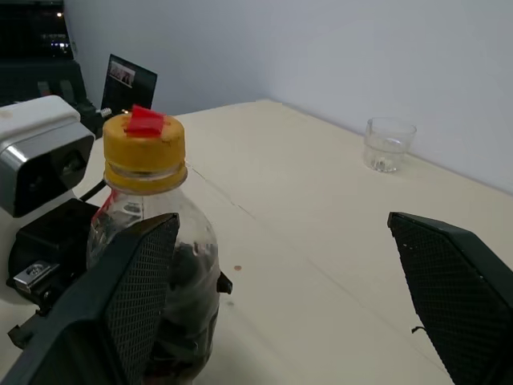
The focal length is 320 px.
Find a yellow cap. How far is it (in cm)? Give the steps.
Pixel: (136, 160)
Edges: (105, 155), (185, 151)
Size in the image = sqrt((185 - 105)^2 + (155 - 151)^2) = 80 px
Actual size: about 2.7 cm
Distance from the camera = focal length * actual size / size in the image = 320 * 2.7 / 80 = 10.8 cm
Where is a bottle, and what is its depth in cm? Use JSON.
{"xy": [143, 140], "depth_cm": 10.4}
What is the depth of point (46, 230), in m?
0.15
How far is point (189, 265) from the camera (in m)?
0.13
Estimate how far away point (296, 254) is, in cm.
36.6
